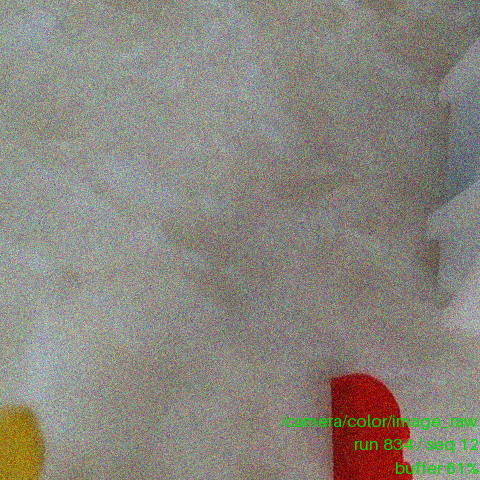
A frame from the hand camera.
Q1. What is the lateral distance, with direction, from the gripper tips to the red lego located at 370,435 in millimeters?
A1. Measured left/right from the fingertips, the red lego located at 370,435 sits 34 mm right.

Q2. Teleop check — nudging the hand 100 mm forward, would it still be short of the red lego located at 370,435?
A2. No.

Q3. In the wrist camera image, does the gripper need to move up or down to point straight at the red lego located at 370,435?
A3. In my own camera frame, to point at the red lego located at 370,435 I have to go down.

